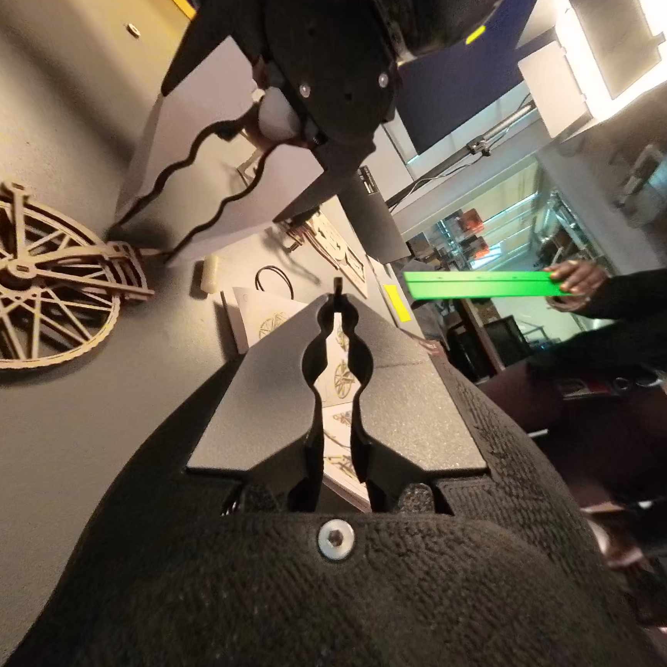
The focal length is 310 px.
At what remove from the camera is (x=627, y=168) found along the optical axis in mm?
4001

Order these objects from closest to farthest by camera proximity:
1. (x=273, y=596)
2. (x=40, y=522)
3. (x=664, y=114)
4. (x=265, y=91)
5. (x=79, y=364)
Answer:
(x=273, y=596), (x=40, y=522), (x=79, y=364), (x=265, y=91), (x=664, y=114)

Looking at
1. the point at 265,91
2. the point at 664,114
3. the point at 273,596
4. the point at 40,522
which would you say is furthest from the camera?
the point at 664,114

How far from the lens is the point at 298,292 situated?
290 millimetres

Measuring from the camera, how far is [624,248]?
3953 mm

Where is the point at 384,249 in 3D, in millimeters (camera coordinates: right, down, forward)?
(109, -181, 653)

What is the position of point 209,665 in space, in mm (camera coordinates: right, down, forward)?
(-15, 41, 40)

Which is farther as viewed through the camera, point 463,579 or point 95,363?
point 95,363

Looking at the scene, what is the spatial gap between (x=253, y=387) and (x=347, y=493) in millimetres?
90

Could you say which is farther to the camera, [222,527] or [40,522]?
[40,522]

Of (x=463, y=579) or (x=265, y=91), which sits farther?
(x=265, y=91)

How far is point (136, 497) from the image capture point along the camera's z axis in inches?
2.43

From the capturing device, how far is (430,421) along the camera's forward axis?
75 mm

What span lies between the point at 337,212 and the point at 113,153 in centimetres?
39.4

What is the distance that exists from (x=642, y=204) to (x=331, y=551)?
516.5cm

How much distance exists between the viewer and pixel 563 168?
171.85 inches

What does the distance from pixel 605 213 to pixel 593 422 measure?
4.886 meters

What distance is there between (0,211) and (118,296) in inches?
1.86

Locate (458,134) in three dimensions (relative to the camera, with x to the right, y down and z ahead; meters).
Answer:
(1.785, -2.852, 4.291)

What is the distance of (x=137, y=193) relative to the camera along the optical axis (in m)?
0.149

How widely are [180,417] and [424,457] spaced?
0.190 feet

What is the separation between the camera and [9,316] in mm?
111

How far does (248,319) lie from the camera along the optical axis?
19.8 cm
